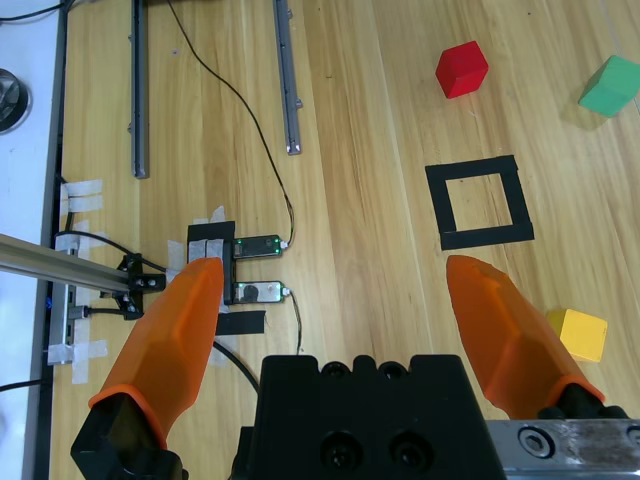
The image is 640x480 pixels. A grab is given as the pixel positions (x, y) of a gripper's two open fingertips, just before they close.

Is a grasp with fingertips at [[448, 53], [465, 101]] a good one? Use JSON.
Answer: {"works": true}

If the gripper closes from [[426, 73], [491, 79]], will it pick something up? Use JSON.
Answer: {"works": true}

